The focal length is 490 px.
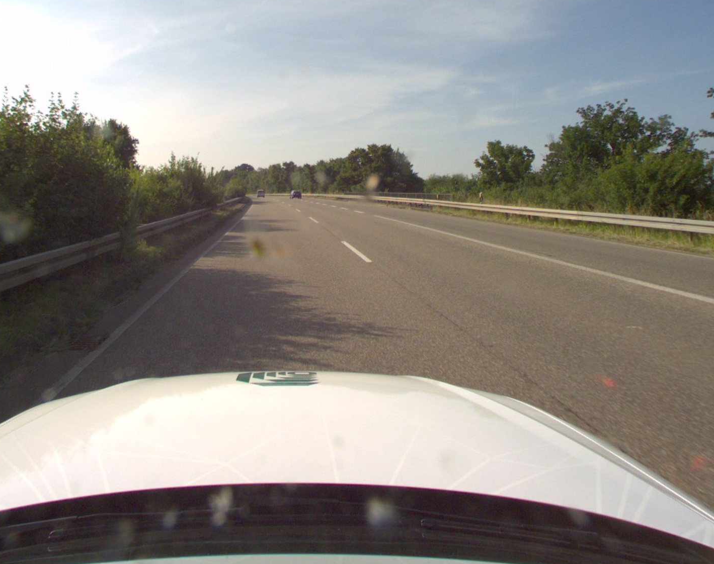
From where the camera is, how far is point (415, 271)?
30.7 ft

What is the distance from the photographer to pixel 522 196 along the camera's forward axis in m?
31.2

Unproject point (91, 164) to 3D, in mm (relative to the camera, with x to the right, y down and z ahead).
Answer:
(-3884, -1633, 6483)

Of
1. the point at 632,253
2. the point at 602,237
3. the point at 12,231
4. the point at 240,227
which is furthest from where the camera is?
the point at 240,227

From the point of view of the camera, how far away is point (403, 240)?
572 inches

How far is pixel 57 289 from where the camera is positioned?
235 inches

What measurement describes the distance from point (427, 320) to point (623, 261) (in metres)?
7.06

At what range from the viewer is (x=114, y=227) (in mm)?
7514

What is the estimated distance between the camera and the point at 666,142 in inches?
1107

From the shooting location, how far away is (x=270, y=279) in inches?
331

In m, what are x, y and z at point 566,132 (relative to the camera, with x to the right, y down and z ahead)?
(11.83, -8.64, 29.82)

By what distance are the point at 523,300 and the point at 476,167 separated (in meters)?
31.2

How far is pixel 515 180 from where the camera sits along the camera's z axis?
3641 cm

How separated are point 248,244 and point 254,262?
11.4ft

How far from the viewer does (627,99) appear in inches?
1205

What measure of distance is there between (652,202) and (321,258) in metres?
14.9

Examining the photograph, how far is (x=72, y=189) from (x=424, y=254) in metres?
7.74

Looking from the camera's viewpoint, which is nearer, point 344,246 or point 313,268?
point 313,268

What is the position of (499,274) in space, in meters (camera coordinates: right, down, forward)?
(2.37, -0.20, 9.27)

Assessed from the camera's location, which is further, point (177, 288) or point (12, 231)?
point (177, 288)

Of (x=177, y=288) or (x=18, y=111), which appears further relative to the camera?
(x=177, y=288)

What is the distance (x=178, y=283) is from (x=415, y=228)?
40.8 ft

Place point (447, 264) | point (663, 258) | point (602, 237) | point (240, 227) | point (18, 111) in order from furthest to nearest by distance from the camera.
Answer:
point (240, 227) → point (602, 237) → point (663, 258) → point (447, 264) → point (18, 111)
